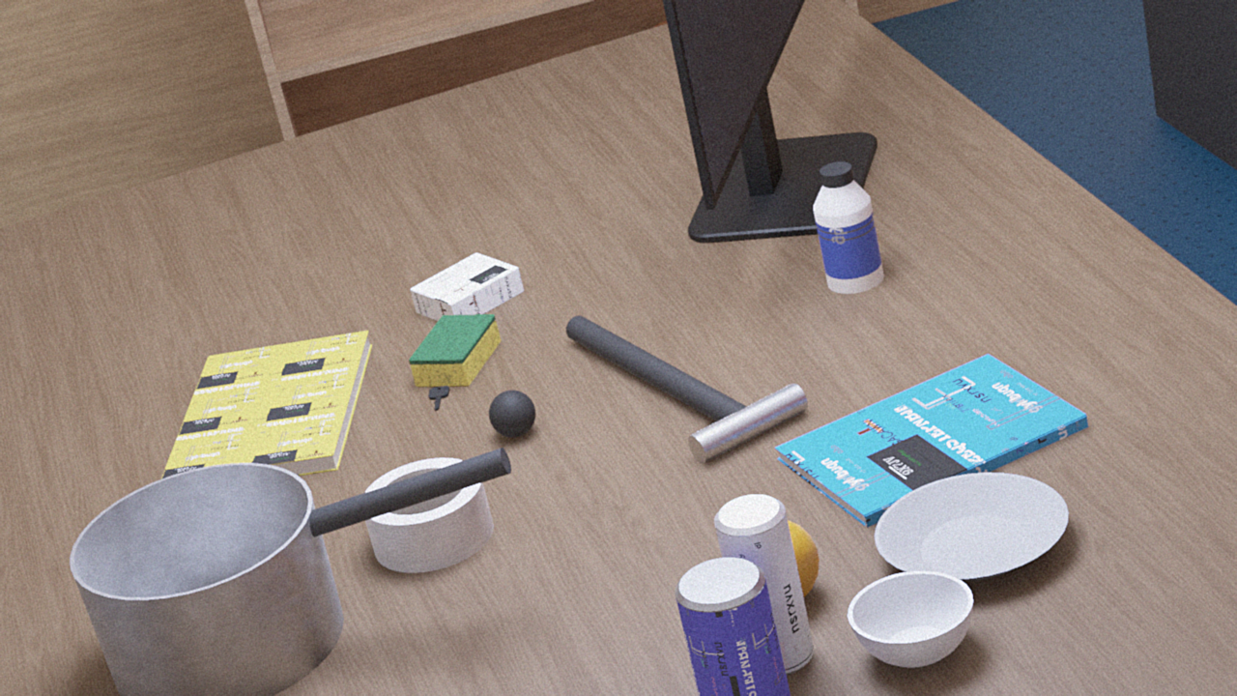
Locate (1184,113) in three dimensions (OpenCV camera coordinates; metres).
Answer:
(0.861, -0.357, 4.121)

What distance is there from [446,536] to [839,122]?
2.819ft

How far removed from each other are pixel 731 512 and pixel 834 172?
0.610 m

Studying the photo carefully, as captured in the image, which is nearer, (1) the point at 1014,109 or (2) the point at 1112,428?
(2) the point at 1112,428

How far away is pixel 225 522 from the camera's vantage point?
7.502 feet

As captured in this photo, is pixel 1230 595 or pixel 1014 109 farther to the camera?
pixel 1014 109

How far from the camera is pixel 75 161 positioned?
4.646 m

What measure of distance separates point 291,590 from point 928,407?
57.1cm

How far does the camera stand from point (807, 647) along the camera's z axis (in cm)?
203.1

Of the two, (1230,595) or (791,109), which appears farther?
(791,109)

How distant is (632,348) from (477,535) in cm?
29.7

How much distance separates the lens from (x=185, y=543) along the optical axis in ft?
7.506

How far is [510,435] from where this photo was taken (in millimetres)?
2430

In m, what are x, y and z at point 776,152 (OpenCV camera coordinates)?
(0.163, -0.202, 2.790)

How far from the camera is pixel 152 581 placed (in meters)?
2.281

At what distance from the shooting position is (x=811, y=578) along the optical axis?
2092mm

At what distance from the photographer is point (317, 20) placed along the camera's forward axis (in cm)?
371.8
